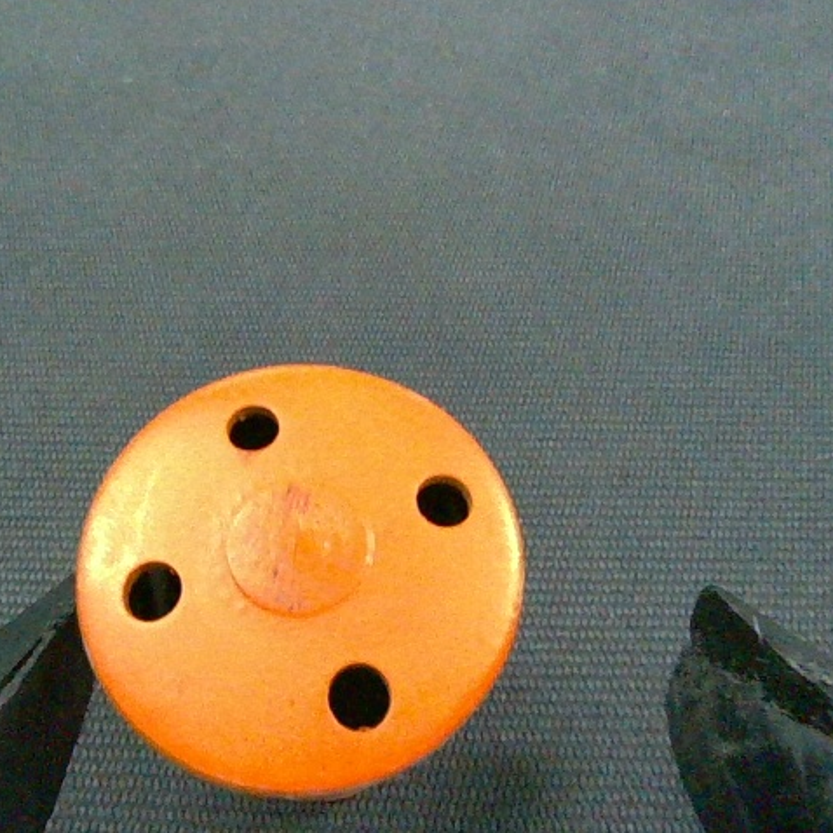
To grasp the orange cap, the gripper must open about 4.7 centimeters.
